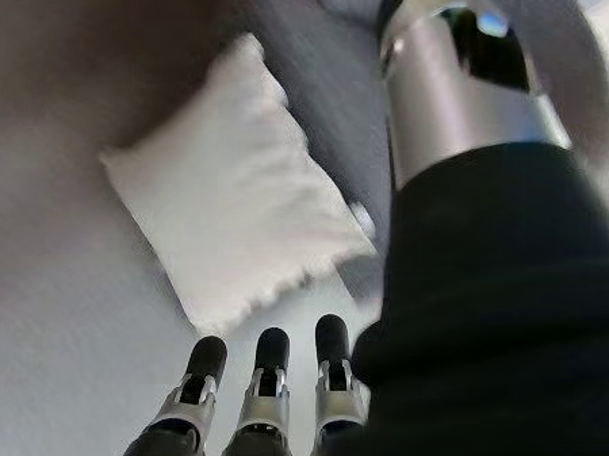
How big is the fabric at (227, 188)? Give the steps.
Actual span: about 33.5 cm
Edges: (183, 109), (283, 288)
Span in the image = sqrt((283 - 183)^2 + (288 - 109)^2) = 205 px
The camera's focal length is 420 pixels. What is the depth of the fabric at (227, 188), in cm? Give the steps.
Depth = focal length * actual span / span in the image = 420 * 33.5 / 205 = 68.6 cm
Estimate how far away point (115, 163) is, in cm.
75.7
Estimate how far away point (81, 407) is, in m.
0.61
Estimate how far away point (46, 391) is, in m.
0.59
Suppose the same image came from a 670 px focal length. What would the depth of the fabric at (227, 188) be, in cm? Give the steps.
Depth = focal length * actual span / span in the image = 670 * 33.5 / 205 = 109.5 cm
